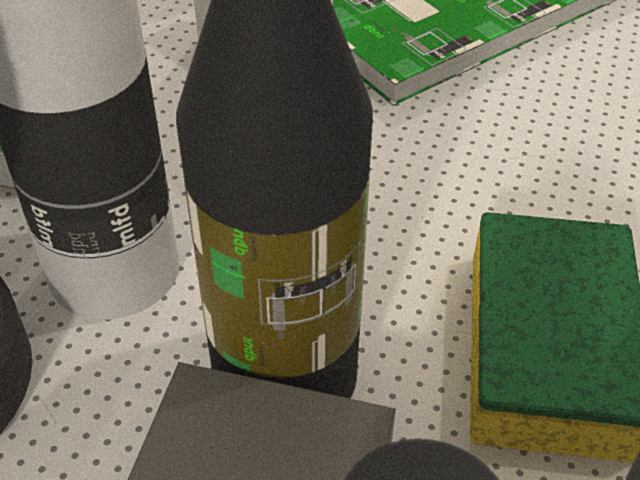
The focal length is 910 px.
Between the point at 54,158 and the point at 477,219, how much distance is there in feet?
0.68

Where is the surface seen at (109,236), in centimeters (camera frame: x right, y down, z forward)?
(-8.3, -0.1, 35.9)

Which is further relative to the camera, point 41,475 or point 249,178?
point 41,475

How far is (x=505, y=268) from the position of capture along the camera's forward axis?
1.226 feet

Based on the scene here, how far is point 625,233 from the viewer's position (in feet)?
1.27

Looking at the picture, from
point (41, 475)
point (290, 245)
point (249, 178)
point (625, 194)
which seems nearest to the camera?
point (249, 178)

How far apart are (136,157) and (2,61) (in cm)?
6.3

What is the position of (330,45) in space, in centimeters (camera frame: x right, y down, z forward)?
(0.3, -5.3, 24.7)

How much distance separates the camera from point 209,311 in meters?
0.32

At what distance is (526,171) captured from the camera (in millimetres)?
461

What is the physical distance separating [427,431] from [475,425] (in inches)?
0.87

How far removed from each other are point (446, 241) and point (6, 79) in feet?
0.70

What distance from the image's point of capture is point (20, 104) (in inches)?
12.18

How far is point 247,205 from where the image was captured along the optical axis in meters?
0.26

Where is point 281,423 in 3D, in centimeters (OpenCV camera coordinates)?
(-1.3, 6.2, 30.8)

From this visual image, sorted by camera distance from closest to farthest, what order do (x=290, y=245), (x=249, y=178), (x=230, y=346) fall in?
1. (x=249, y=178)
2. (x=290, y=245)
3. (x=230, y=346)

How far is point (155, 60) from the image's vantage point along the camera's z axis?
52.3 centimetres

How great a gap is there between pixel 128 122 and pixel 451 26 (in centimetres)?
25.4

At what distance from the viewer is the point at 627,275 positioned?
14.62 inches

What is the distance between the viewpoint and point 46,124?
1.030 feet

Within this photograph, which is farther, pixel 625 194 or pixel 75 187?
pixel 625 194

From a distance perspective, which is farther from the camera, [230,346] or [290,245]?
[230,346]
